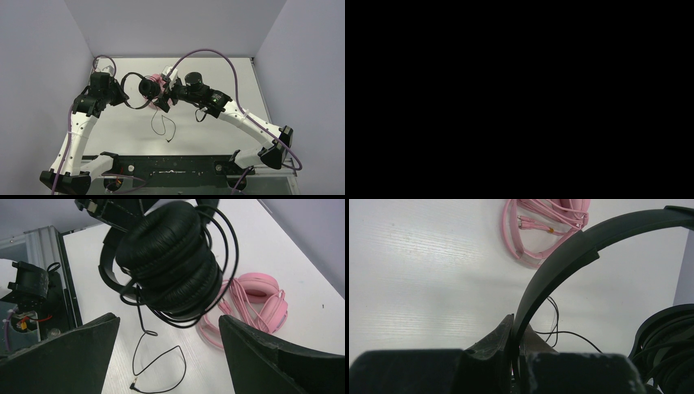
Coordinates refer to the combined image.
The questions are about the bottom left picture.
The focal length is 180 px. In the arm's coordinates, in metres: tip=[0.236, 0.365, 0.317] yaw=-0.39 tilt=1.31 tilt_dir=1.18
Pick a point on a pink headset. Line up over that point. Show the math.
Pink headset: pixel (260, 300)
Spot straight below the gripper: (168, 317)
Error right in the picture ≈ 0.240 m
Error up in the picture ≈ 0.137 m
Picture right, in the arm's axes = (cos(yaw), sin(yaw)) = (cos(-0.39), sin(-0.39)) = (0.925, -0.380)
Picture up, in the arm's axes = (-sin(yaw), cos(yaw)) = (0.380, 0.925)
Move = error right * picture right + error up * picture up = 0.240 * (0.925, -0.380) + 0.137 * (0.380, 0.925) = (0.274, 0.036) m
Goal = tip + move = (0.236, 0.365) + (0.274, 0.036) = (0.510, 0.401) m
Length of the move = sqrt(0.274^2 + 0.036^2) = 0.276 m
Lined up before moving (within 0.02 m)? 0.276 >= 0.02, so no
